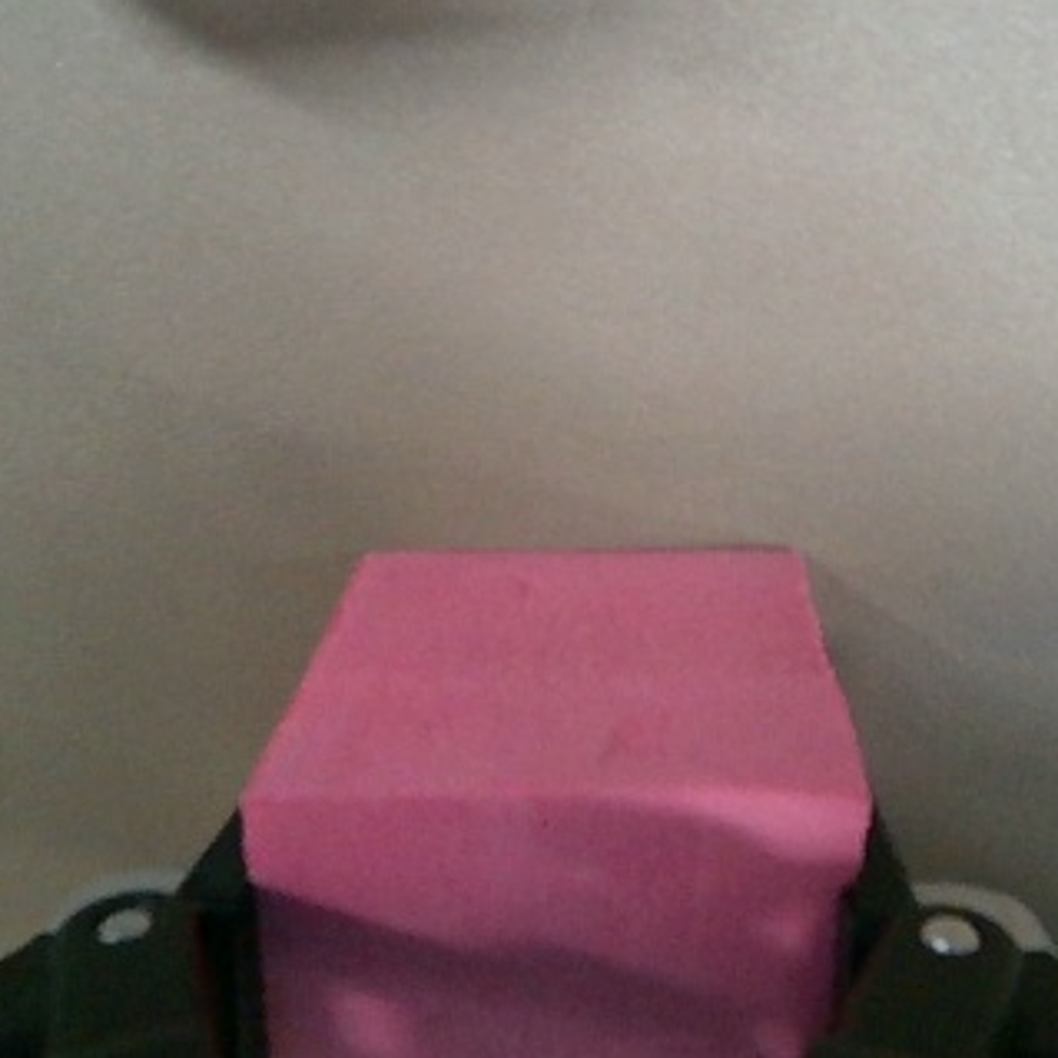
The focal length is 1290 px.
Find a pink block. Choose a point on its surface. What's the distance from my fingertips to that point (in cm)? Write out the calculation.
Where the fingertips would meet: pixel (569, 851), depth ≈ 16.4 cm
Pink block: pixel (555, 800), depth ≈ 11.6 cm
Ahead = object depth - fingertip depth = 11.6 - 16.4 = -4.8 cm
Right of the fingertips ≈ 0.2 cm
Down from the fingertips ≈ -2.3 cm
Total distance = √(ahead² + right² + down²) = √((-4.8)² + 0.2² + (-2.3)²) = 5.3 cm
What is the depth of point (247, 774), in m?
0.181
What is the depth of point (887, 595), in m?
0.175
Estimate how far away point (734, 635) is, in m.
0.147
